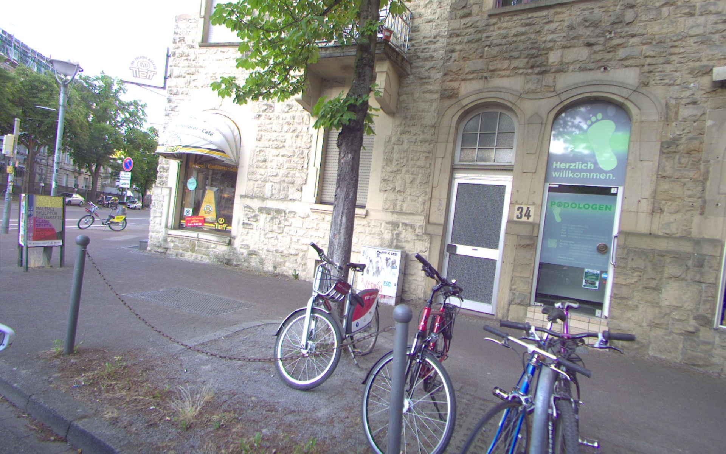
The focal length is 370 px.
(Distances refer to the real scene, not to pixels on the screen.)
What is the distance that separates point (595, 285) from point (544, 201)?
150cm

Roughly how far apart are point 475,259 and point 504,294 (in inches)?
31.5

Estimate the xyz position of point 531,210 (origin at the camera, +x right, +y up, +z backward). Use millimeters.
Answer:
(2760, 416, -6172)

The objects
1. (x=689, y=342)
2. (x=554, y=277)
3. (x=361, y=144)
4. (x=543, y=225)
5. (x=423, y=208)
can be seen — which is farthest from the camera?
(x=554, y=277)

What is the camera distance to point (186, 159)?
9.50 meters

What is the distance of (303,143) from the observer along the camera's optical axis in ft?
26.9

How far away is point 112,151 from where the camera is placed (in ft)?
151

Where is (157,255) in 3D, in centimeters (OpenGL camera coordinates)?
(-513, -45, -926)

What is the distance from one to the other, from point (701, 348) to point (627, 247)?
154 cm

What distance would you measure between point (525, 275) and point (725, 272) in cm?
247

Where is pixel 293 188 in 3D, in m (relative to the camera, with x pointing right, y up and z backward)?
(-1.59, 1.05, -8.28)

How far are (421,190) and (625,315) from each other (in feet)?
12.4

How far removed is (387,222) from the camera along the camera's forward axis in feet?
24.1

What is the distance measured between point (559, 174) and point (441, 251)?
7.56 ft

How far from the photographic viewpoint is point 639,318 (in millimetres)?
5387

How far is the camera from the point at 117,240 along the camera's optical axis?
12.1m

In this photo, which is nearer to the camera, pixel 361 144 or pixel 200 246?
pixel 361 144

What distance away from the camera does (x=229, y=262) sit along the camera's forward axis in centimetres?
878

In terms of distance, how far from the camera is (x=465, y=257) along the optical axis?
22.7 feet

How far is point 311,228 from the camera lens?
8.03m

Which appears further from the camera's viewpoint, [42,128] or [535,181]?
[42,128]

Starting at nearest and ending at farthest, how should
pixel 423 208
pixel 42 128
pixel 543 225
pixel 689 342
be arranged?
pixel 689 342
pixel 543 225
pixel 423 208
pixel 42 128

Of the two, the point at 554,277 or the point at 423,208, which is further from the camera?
the point at 554,277
